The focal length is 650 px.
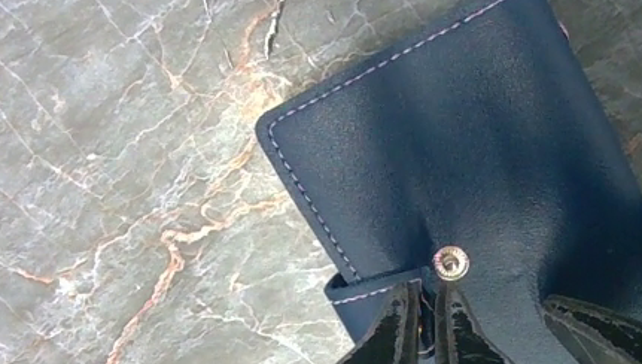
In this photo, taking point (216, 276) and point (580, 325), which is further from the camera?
point (216, 276)

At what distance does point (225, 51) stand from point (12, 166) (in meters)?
0.066

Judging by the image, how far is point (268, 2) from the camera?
16.4cm

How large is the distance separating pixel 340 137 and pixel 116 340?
9.3 cm

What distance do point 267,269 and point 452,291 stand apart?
6.2 cm

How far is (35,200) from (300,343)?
0.081m

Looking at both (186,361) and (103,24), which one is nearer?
(103,24)

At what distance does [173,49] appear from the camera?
17.1 cm

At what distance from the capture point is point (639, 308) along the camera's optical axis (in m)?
0.152

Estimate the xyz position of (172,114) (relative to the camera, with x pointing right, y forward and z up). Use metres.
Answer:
(-0.037, 0.176, 0.017)

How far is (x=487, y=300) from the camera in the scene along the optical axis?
15.6 cm

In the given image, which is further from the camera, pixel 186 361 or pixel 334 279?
pixel 186 361

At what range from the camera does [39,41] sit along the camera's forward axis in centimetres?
17.7

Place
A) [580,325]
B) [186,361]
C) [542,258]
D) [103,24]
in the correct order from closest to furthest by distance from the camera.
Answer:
[580,325] < [542,258] < [103,24] < [186,361]

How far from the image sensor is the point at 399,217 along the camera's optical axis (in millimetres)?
156

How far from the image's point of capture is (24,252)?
19.3 cm

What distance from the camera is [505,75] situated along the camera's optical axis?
0.146 metres

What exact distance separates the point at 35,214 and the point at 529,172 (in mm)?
132

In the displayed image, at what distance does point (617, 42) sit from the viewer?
152 millimetres

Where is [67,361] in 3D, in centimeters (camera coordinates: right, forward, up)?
(-7.2, 19.9, -5.3)

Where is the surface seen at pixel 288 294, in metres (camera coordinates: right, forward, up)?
(-0.008, 0.183, -0.032)

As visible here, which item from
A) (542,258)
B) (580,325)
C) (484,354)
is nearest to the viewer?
(484,354)
